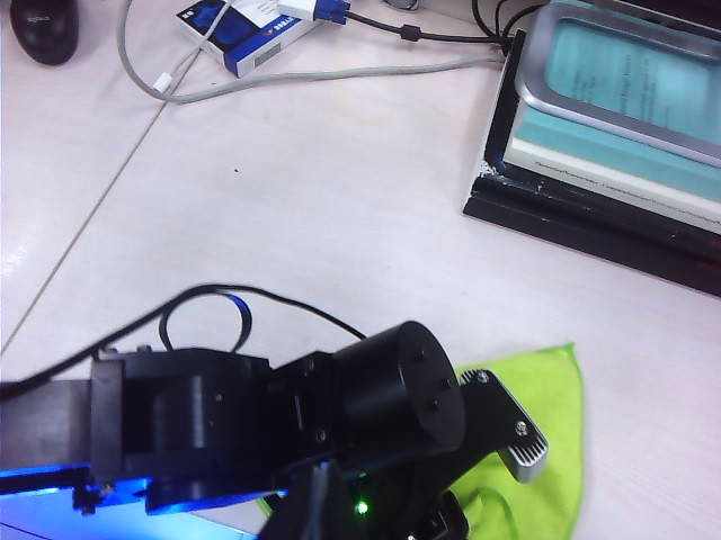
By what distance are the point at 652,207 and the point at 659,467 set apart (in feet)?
0.741

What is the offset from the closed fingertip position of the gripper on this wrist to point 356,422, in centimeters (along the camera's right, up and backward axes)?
(0.4, -2.9, -12.5)

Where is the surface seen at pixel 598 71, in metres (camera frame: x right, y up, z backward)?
(0.214, 0.183, -0.477)

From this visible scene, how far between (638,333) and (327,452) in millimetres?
367

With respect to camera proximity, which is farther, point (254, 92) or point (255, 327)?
point (254, 92)

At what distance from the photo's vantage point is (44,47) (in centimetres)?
51.9

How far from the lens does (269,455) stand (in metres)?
0.227

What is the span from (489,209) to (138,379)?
373 mm

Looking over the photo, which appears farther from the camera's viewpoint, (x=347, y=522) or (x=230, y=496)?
(x=230, y=496)

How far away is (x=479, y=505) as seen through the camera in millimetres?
371

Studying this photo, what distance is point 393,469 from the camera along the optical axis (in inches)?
11.19

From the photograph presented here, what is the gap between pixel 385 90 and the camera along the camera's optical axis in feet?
1.869

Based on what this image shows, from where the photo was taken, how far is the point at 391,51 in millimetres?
598

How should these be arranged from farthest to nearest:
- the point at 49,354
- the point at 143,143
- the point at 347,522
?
the point at 143,143, the point at 49,354, the point at 347,522

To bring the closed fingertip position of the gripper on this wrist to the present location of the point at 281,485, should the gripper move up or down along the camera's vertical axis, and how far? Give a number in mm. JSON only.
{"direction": "down", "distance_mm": 60}

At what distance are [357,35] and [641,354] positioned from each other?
1.502 feet

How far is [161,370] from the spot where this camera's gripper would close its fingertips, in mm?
129

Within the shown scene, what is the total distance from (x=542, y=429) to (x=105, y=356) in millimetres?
335

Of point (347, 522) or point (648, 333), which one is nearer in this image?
point (347, 522)

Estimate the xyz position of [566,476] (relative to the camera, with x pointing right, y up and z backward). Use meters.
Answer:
(0.153, -0.160, -0.396)

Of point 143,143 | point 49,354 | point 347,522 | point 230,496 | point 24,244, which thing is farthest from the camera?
point 143,143

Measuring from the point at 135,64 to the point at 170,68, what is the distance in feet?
0.119

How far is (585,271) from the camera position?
0.494m

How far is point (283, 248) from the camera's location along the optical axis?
0.471m

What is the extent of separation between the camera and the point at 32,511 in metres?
0.357

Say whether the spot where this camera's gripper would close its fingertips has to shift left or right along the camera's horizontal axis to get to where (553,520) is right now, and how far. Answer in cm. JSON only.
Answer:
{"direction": "right", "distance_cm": 14.8}

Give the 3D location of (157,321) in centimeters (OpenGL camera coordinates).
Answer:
(-17.5, -4.4, -42.8)
